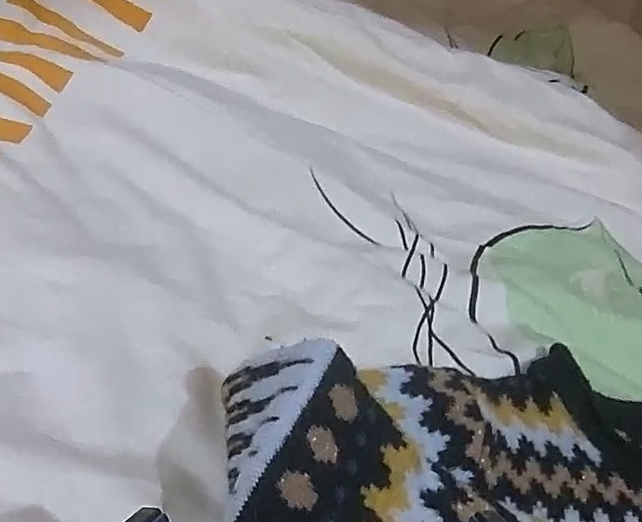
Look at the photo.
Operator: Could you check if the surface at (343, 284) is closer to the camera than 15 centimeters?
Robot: nope
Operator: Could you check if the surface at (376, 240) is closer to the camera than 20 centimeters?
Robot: nope
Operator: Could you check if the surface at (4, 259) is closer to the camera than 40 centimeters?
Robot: yep
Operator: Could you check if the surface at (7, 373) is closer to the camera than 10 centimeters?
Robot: nope
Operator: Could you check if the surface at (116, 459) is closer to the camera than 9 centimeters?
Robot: nope
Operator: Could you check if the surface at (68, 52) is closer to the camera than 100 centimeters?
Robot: yep
